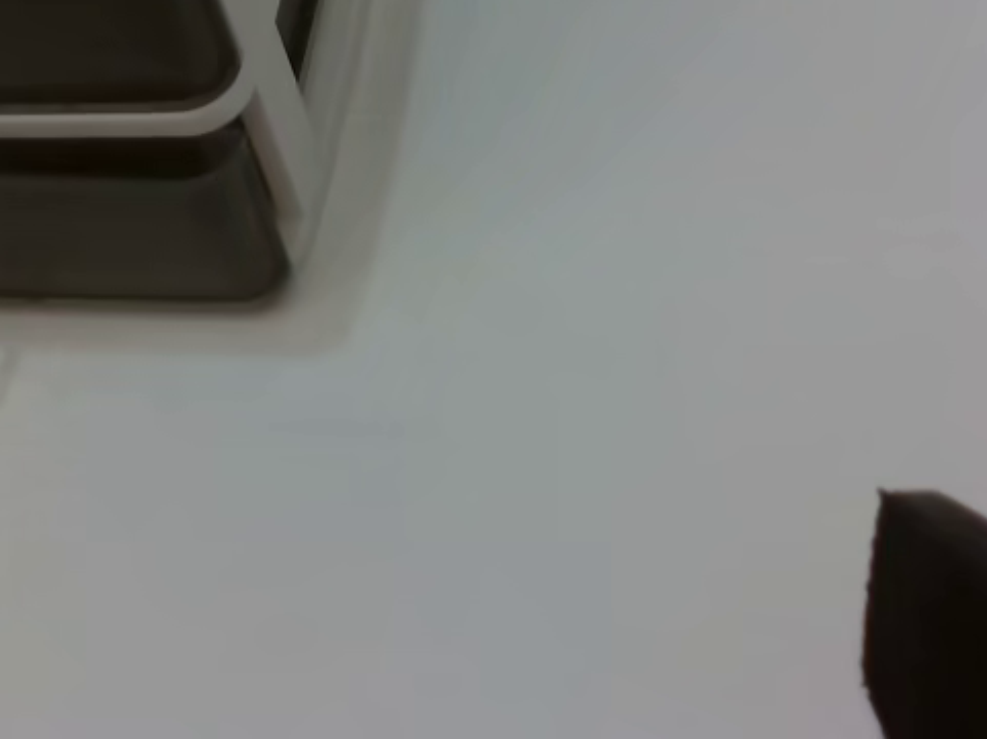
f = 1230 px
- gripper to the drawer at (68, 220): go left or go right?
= left
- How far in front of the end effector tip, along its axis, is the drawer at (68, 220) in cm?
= 30.1
